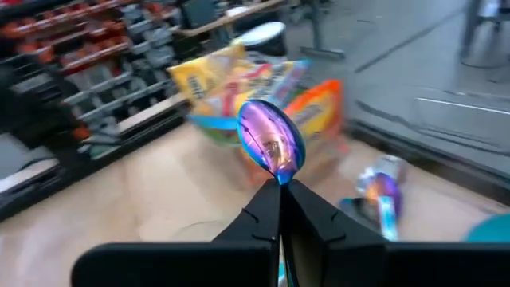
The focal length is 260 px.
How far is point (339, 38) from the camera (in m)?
3.198
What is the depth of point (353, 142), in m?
0.351
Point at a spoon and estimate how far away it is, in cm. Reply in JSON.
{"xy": [272, 145], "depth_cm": 11.2}
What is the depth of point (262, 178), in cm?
29.9
